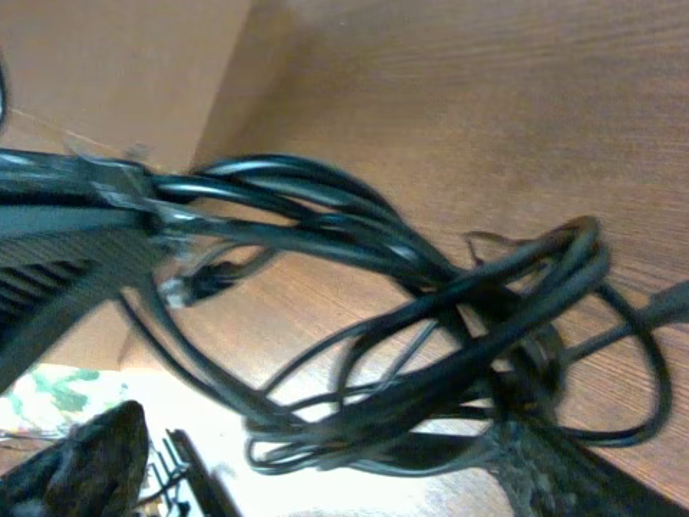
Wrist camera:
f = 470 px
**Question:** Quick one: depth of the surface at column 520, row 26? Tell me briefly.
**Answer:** 37.2 centimetres or so.

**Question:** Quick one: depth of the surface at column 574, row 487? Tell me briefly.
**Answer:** 6.9 centimetres or so.

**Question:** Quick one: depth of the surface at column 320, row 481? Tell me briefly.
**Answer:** 39.6 centimetres or so.

